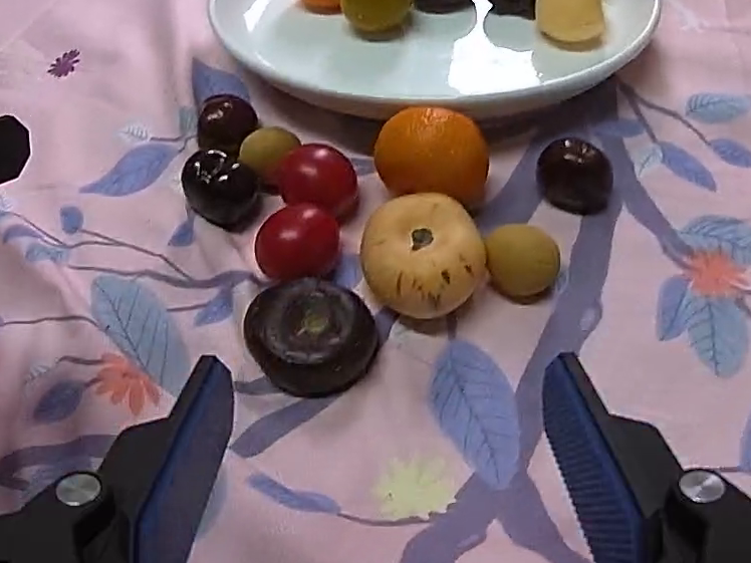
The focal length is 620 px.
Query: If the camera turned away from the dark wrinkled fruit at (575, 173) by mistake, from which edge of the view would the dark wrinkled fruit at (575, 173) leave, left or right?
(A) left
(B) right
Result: B
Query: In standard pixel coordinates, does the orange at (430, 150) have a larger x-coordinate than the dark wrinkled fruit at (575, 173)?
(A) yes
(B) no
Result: B
